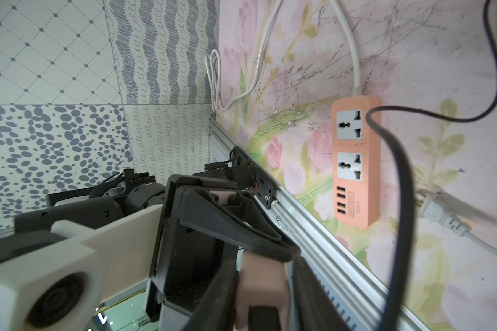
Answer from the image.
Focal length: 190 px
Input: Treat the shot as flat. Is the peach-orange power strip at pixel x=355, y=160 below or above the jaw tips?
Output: In the shot, the peach-orange power strip at pixel x=355, y=160 is above the jaw tips.
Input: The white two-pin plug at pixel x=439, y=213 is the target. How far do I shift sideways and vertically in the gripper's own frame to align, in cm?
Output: It's 17.7 cm right and 3.9 cm down.
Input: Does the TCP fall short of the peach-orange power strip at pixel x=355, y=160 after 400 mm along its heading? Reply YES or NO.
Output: NO
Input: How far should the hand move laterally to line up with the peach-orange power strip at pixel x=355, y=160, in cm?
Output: Maybe 11.7 cm right.
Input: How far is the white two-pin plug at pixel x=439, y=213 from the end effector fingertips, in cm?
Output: Approximately 20.0 cm.
